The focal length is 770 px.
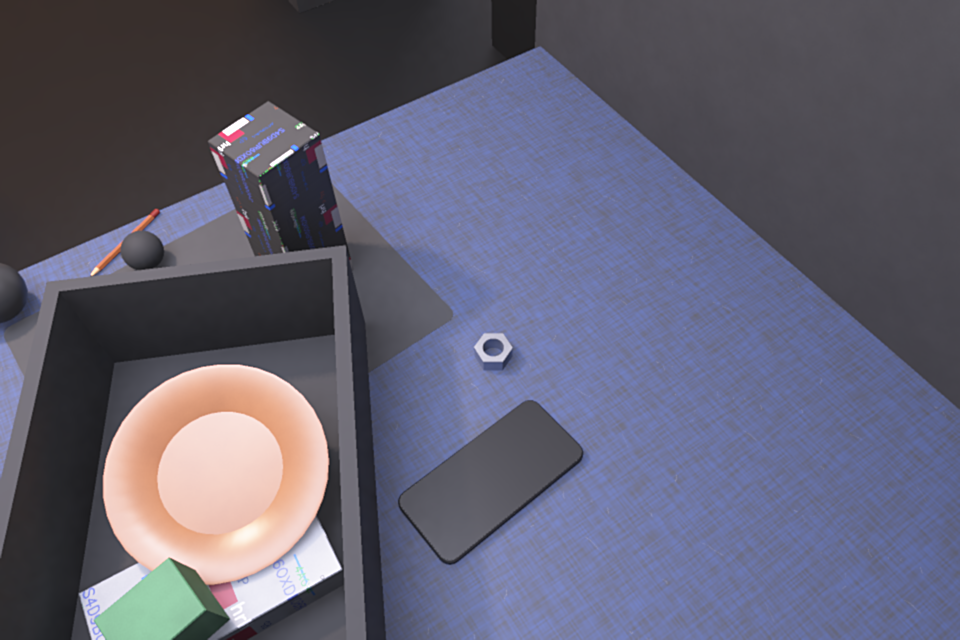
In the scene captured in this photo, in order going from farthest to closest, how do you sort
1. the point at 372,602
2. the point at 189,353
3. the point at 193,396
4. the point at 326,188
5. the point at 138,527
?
the point at 189,353
the point at 326,188
the point at 193,396
the point at 138,527
the point at 372,602

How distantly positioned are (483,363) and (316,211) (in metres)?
0.213

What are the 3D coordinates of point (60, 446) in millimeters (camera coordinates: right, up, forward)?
(-345, -104, 635)

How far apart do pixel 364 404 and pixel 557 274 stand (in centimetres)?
26.1

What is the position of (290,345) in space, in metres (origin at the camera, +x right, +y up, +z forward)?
(-0.188, -0.025, 0.768)

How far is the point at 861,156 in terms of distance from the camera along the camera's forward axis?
0.675 m

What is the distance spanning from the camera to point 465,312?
790 millimetres

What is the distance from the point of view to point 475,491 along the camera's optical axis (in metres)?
0.670

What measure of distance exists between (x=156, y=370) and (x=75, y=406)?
9.6cm

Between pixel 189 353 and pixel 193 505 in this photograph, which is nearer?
pixel 193 505

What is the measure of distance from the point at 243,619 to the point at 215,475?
4.61 inches

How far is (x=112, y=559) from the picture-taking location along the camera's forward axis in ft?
2.128

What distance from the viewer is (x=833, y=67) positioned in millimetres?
657

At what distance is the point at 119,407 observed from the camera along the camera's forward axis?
73.2 centimetres

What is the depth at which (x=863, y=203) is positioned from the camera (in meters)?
0.697

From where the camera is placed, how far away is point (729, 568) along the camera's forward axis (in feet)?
2.084

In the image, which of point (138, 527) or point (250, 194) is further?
point (250, 194)
